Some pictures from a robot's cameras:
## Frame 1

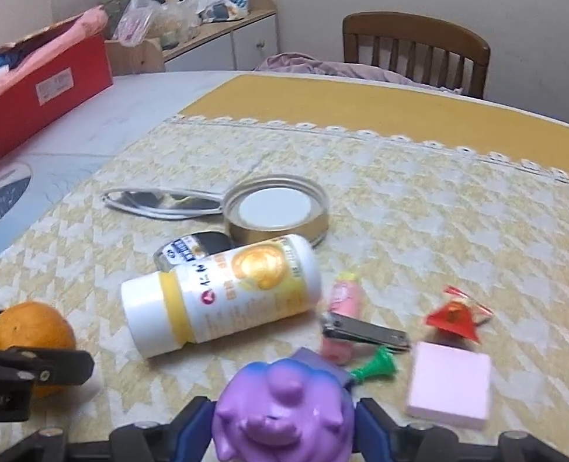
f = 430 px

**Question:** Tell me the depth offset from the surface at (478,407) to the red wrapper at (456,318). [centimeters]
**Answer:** Around 3.6 centimeters deeper.

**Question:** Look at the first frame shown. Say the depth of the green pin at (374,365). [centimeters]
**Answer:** 21.4 centimeters from the camera.

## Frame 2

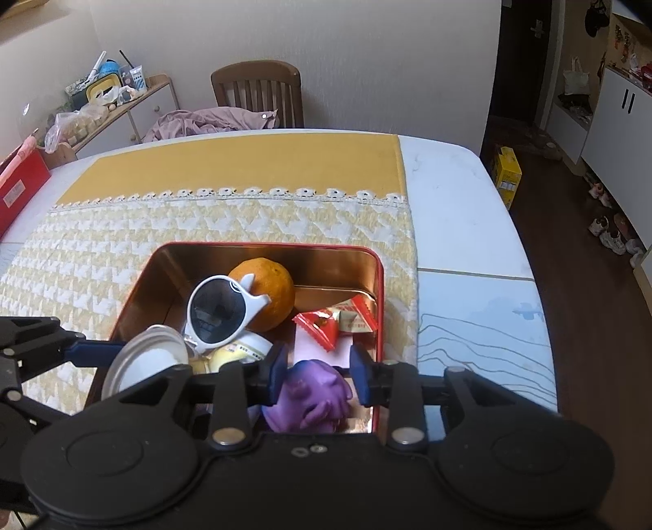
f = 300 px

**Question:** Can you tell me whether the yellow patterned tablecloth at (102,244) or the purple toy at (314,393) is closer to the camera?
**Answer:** Pretty sure it's the purple toy.

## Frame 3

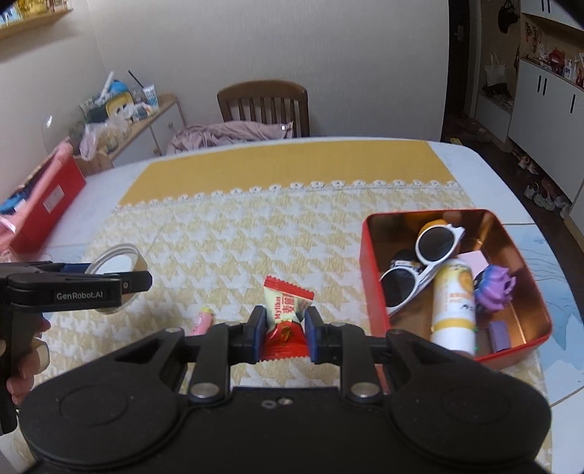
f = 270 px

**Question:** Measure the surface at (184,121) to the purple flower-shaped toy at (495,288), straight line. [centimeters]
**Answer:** I'd say 137.4 centimeters.

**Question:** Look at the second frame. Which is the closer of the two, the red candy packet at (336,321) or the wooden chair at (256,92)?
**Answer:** The closer one is the red candy packet.

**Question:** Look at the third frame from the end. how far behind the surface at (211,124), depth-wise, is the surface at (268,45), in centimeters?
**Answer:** Approximately 69.8 centimeters.

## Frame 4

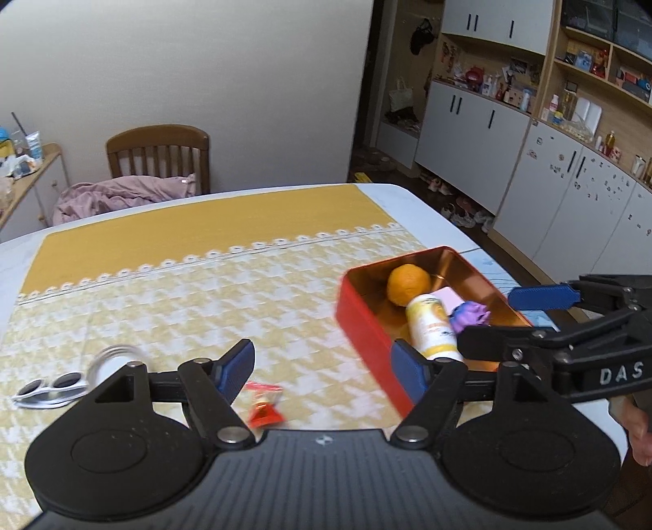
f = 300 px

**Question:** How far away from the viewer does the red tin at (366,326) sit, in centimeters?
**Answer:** Around 30.0 centimeters.

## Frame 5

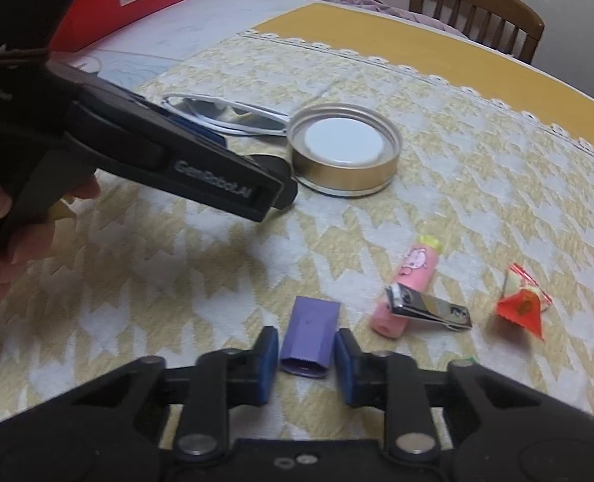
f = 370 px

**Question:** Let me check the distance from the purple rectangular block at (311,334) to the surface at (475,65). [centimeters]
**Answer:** It's about 41.5 centimeters.

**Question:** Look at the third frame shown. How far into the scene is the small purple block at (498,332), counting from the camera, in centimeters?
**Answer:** I'd estimate 21.2 centimeters.

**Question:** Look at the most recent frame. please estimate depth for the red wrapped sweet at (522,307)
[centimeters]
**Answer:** The red wrapped sweet at (522,307) sits about 16.0 centimeters away.

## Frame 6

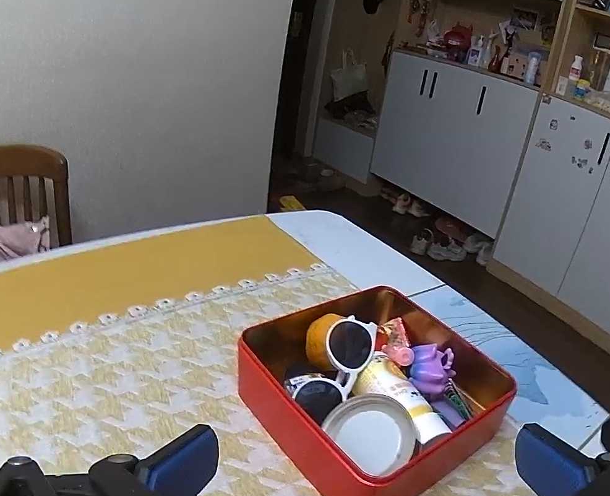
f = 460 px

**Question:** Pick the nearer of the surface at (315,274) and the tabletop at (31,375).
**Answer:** The tabletop at (31,375) sits closer.

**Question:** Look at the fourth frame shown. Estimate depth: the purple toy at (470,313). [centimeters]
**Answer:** Close to 32.2 centimeters.

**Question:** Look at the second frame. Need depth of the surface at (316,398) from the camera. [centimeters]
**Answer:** 15.4 centimeters from the camera.

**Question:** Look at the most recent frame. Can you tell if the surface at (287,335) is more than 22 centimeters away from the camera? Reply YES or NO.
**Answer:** YES

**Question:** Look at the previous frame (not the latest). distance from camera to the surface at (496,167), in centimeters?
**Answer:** Around 26.0 centimeters.

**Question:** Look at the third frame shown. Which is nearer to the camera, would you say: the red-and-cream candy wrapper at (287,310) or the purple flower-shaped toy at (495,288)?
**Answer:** The red-and-cream candy wrapper is the nearer one.

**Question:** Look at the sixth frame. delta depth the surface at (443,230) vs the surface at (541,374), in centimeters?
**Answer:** It's 205.1 centimeters deeper.

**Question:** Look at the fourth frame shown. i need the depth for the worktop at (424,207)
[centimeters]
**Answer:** Its depth is about 63.9 centimeters.

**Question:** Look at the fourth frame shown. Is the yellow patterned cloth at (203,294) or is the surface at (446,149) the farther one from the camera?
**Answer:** The surface at (446,149) is deeper.

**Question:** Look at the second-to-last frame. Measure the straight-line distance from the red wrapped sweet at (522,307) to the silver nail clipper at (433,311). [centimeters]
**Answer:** Estimated: 5.0 centimeters.

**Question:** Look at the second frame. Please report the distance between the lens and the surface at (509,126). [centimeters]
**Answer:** It's about 203.6 centimeters away.

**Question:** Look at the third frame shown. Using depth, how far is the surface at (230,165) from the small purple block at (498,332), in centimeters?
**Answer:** Straight line: 53.8 centimeters.

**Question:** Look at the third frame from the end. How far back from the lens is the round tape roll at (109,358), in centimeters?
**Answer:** 25.7 centimeters, roughly.

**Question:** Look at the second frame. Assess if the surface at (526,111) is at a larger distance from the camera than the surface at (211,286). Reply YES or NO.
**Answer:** YES

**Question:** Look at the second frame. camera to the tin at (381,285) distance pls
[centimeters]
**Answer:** The tin at (381,285) sits about 18.8 centimeters away.

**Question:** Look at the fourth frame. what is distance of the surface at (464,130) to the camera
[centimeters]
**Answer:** It's roughly 201.0 centimeters from the lens.

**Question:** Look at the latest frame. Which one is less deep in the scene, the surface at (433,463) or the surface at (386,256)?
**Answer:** Closer: the surface at (433,463)

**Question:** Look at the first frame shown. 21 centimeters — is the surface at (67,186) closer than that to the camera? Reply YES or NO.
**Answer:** NO

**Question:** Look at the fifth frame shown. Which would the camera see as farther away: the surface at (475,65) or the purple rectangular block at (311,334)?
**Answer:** Farther: the surface at (475,65)

